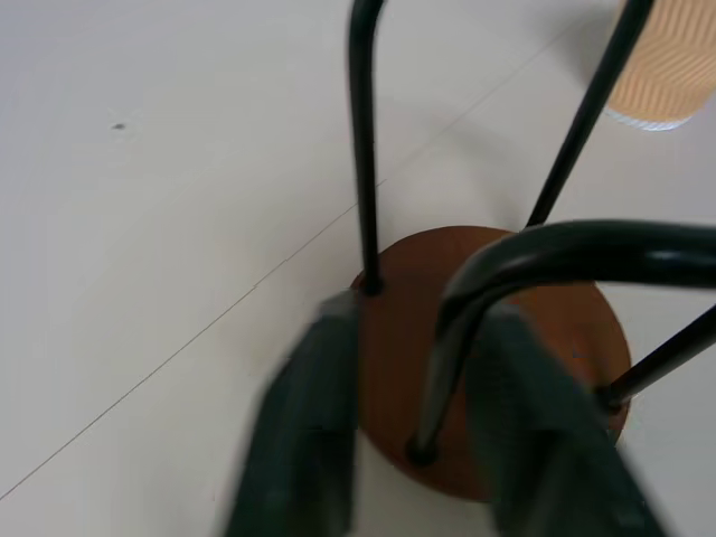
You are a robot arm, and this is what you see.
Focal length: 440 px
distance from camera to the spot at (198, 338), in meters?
About 0.188 m
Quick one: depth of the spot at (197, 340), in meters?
About 0.187 m
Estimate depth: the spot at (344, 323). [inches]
About 3.1 in
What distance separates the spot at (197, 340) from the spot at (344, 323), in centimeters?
About 12.9 cm
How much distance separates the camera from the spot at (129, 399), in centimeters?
About 17.5 cm
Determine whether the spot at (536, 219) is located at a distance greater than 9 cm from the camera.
Yep
